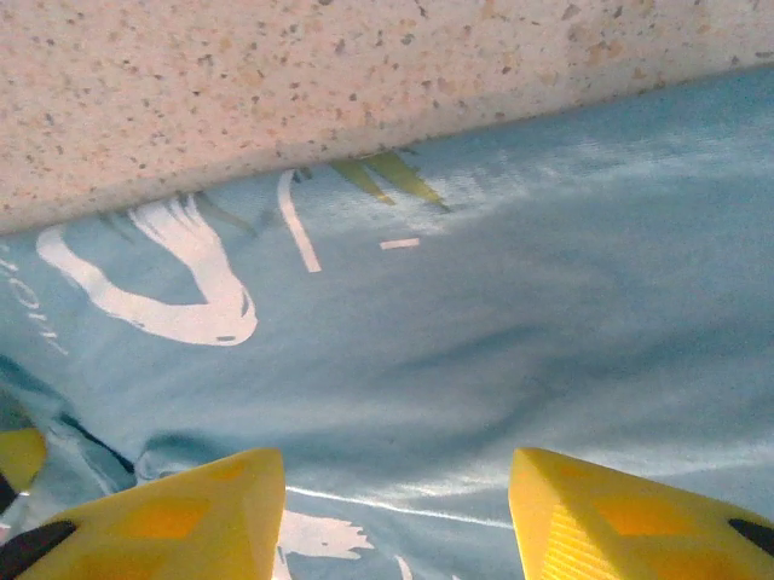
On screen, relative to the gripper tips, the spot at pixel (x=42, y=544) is lower.
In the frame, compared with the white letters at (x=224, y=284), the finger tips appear lower.
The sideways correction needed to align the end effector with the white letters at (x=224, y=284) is 2.6 in to the left.
